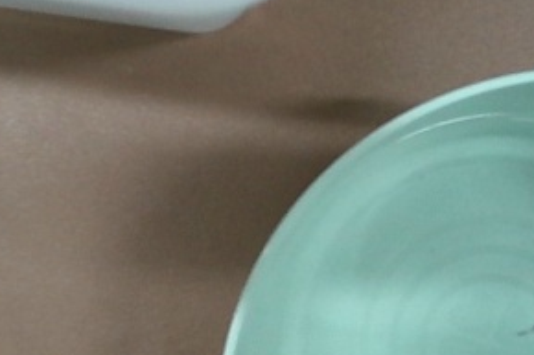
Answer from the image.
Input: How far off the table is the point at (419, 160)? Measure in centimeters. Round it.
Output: It's 0 cm up.
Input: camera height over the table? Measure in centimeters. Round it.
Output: It's 16 cm up.
